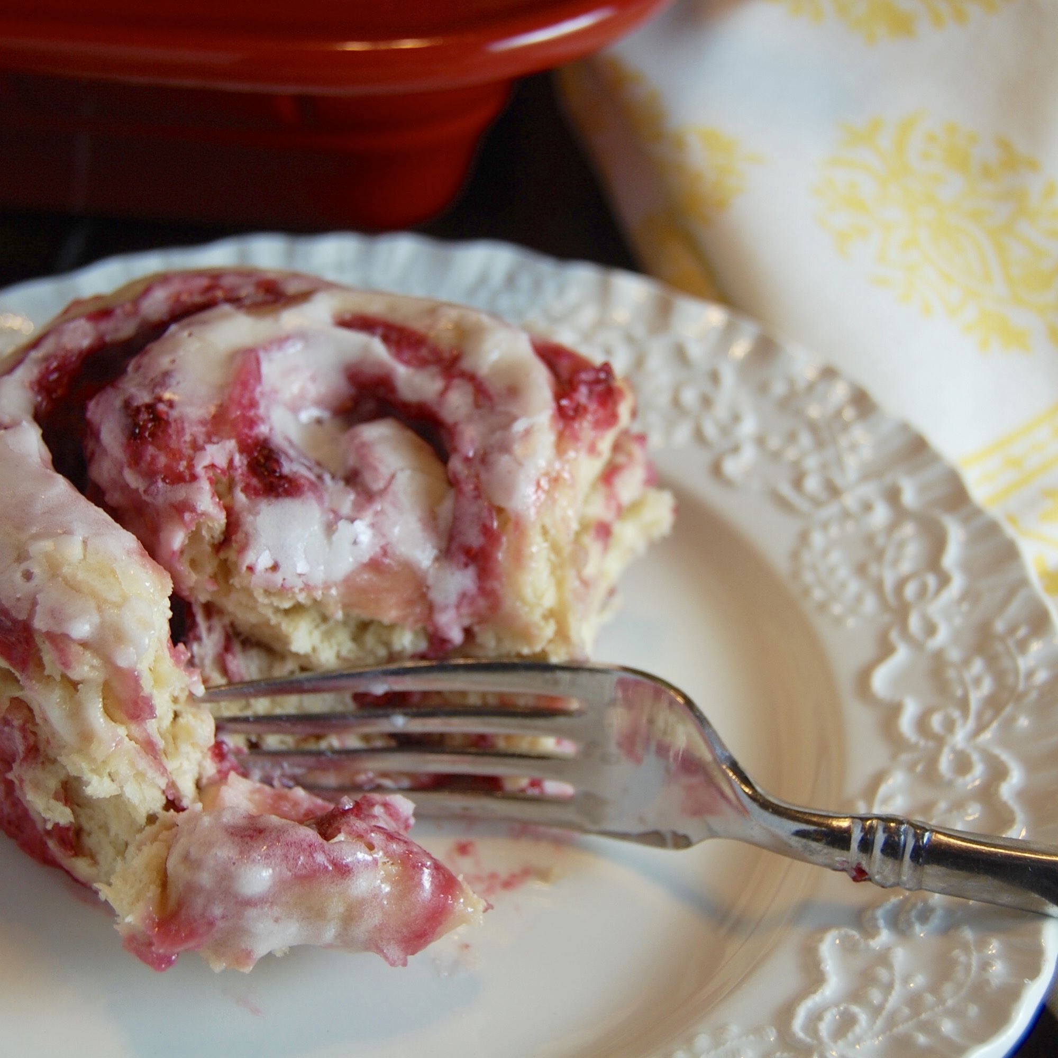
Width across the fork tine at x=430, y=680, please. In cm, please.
Best guess: 0.4 cm.

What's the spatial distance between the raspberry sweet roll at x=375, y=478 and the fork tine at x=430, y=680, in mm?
About 27 mm.

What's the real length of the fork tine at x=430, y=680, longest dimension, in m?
It comes to about 0.052 m.

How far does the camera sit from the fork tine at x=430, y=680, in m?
It's about 0.236 m away.

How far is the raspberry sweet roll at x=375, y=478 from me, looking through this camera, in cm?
23.7 cm.

